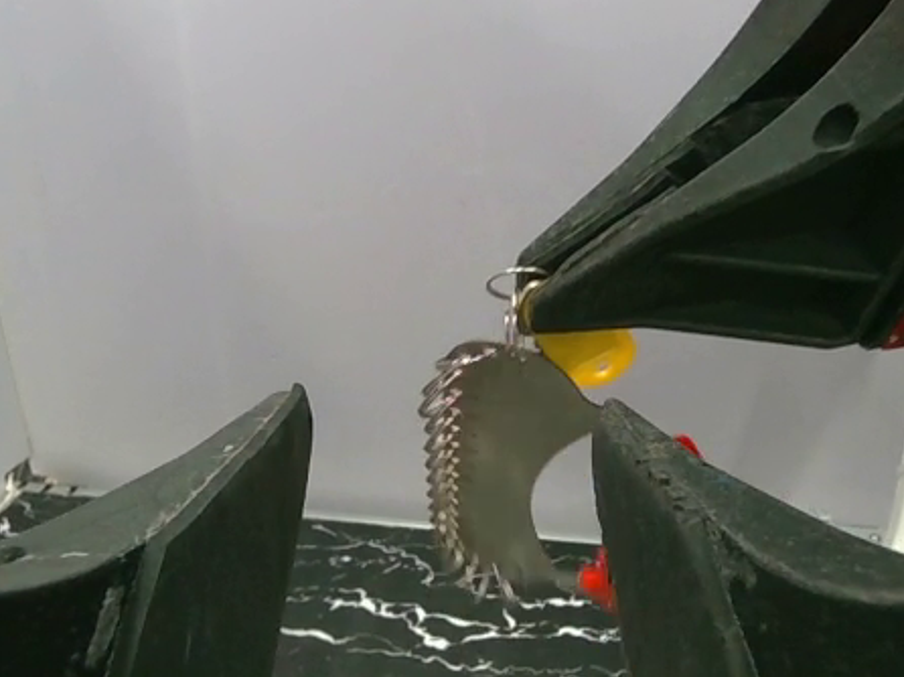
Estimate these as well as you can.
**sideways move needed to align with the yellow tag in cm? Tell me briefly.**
Maybe 3.9 cm right.

